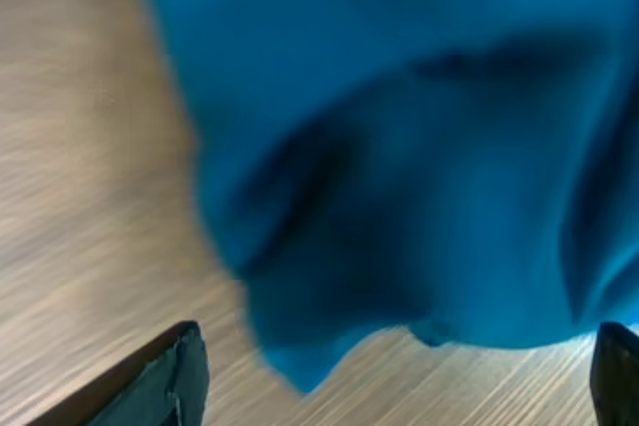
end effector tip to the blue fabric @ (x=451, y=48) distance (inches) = 5.6
